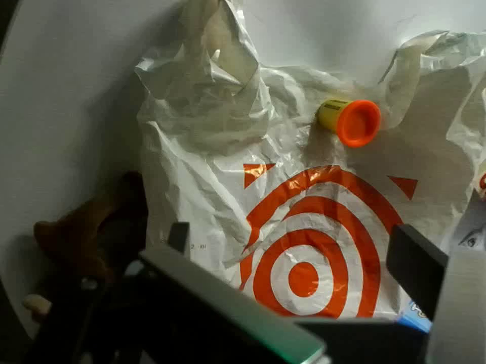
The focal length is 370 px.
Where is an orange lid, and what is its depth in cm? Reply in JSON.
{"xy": [359, 120], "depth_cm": 40.3}
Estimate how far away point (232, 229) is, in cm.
36.6
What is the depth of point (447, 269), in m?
0.122
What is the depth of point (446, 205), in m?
0.469
